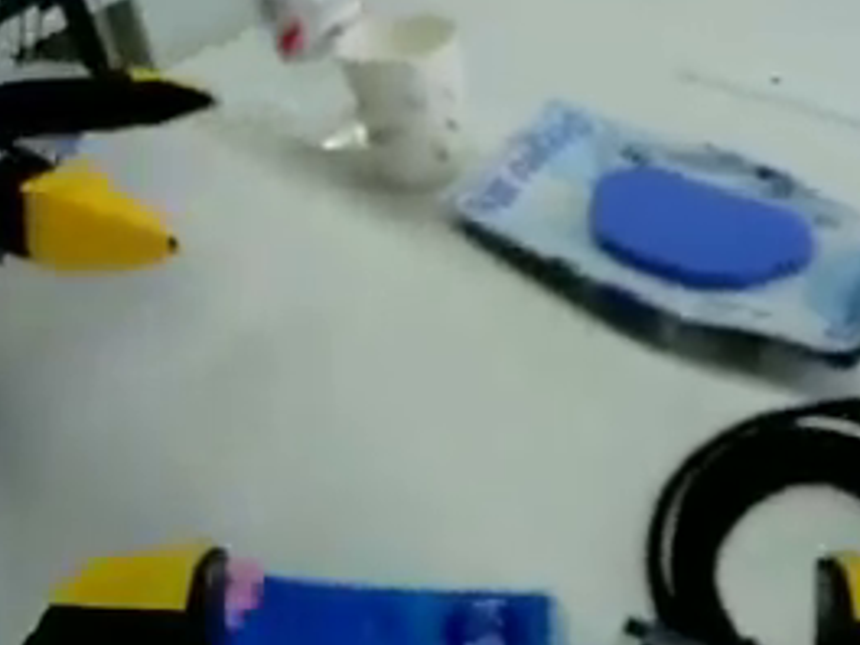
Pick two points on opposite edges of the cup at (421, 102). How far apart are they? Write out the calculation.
Real size ≈ 5.4 cm
Endpoints: (356, 102), (464, 102)
Apparent size = 464 - 356 = 108 px
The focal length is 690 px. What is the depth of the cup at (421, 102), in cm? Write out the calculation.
Depth = focal length * real size / apparent size = 690 * 5.4 / 108 = 34.5 cm
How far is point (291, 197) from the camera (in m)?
0.383
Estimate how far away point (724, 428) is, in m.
0.229
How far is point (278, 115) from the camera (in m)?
0.478
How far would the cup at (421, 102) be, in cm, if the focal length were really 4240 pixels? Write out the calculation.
Depth = focal length * real size / apparent size = 4240 * 5.4 / 108 = 212.0 cm
